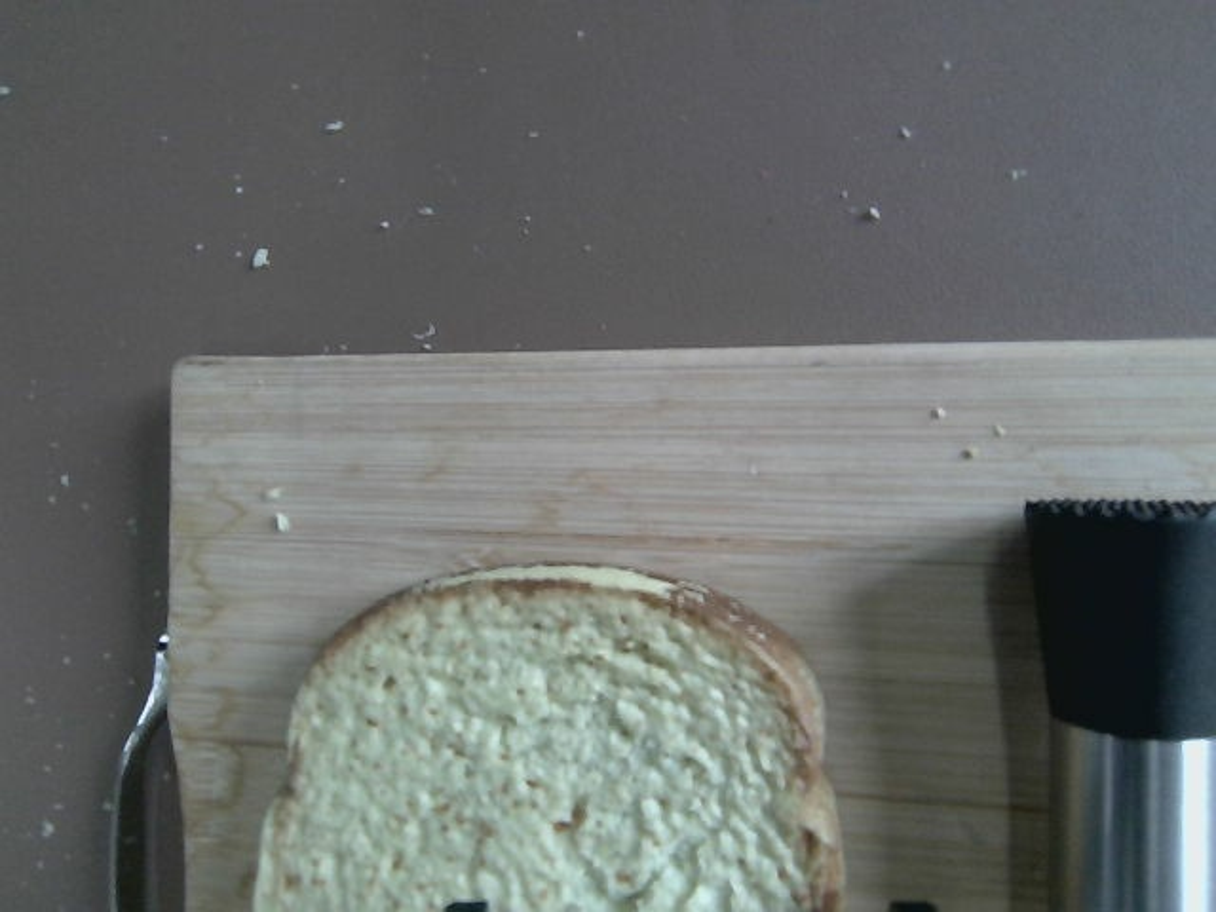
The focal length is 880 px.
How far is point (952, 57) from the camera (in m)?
0.186
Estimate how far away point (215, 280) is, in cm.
21.9
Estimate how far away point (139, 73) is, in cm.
22.5
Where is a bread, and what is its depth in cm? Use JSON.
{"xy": [546, 736], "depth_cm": 16.4}
